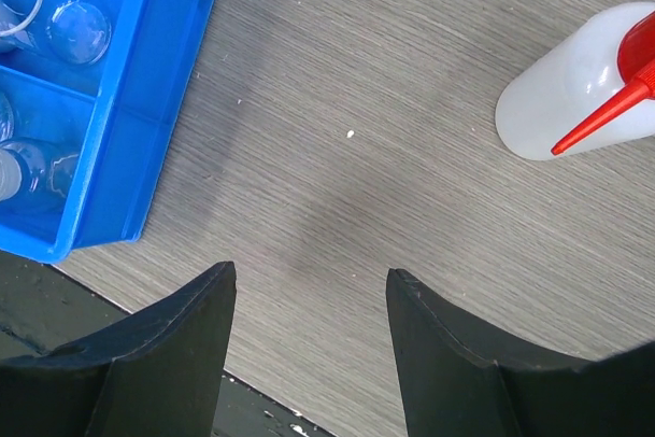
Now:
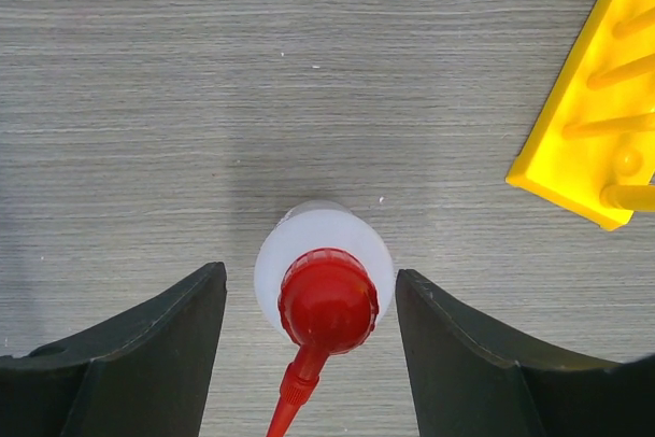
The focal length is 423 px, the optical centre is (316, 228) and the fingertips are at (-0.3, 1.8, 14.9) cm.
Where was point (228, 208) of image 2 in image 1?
[479, 43]
